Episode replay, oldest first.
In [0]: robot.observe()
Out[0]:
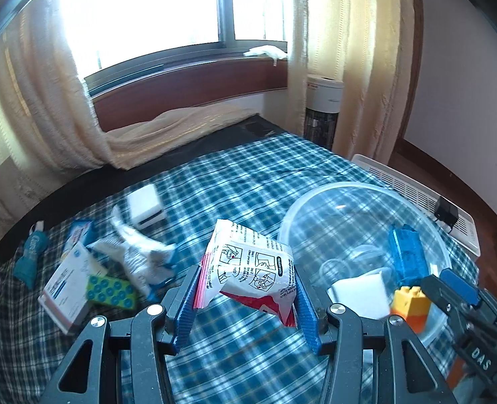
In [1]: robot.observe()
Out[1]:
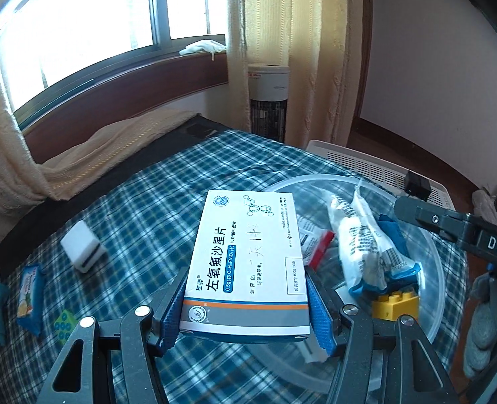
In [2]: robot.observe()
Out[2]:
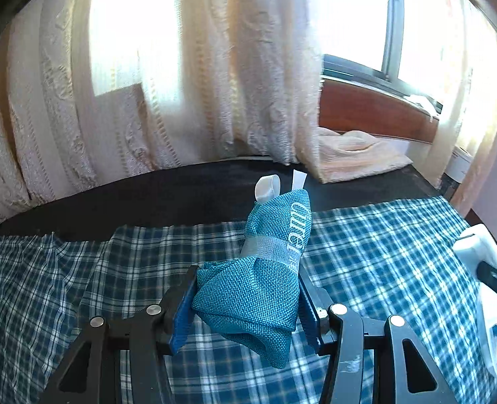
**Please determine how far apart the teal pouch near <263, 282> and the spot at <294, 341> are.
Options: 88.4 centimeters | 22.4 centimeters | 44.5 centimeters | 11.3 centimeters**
11.3 centimeters

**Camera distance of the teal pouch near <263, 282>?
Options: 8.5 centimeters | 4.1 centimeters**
8.5 centimeters

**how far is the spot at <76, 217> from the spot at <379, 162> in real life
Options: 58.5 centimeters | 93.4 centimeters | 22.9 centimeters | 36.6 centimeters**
58.5 centimeters

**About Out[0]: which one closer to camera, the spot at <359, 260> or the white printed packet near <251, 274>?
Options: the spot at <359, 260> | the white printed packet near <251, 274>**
the white printed packet near <251, 274>

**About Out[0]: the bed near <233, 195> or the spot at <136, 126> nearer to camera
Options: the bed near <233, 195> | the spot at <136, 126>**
the bed near <233, 195>

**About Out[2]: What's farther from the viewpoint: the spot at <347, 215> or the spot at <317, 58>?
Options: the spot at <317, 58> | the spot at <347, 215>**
the spot at <347, 215>

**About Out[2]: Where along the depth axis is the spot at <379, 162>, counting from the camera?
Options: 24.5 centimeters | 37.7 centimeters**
37.7 centimeters

